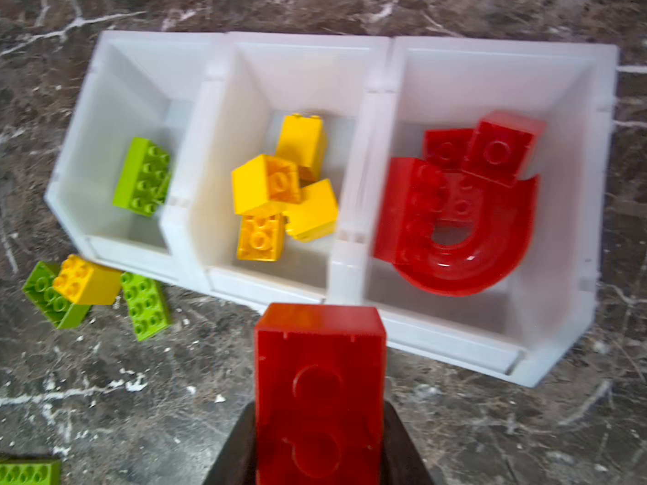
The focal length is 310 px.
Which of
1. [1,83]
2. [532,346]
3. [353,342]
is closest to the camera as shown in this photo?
[353,342]

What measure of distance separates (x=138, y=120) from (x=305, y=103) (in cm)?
16.2

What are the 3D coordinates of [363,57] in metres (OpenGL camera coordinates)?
(0.026, 0.114, -0.204)

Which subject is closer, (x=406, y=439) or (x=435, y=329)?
(x=406, y=439)

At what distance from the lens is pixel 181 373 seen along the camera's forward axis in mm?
269

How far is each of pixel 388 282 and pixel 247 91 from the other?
0.589 feet

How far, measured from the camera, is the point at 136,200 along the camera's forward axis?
27.3 centimetres

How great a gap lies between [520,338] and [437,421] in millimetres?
82

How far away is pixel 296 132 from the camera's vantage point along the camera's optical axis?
9.66 inches

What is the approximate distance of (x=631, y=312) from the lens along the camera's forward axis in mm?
212

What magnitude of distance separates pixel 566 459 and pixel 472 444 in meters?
0.056

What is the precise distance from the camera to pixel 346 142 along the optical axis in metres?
0.269

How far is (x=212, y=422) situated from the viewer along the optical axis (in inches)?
10.06

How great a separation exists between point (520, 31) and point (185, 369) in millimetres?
394

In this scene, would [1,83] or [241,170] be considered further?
[1,83]

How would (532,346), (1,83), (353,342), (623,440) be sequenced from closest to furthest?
(353,342), (532,346), (623,440), (1,83)

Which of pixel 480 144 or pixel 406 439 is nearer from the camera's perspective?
pixel 406 439

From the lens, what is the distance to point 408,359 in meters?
0.234

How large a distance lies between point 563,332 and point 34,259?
18.41 inches

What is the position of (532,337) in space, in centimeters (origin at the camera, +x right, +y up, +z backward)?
(12.0, -5.1, -18.0)

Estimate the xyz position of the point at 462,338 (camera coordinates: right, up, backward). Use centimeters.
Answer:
(8.4, -5.4, -18.8)

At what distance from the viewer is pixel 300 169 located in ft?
0.804

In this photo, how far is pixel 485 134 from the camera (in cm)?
18.7
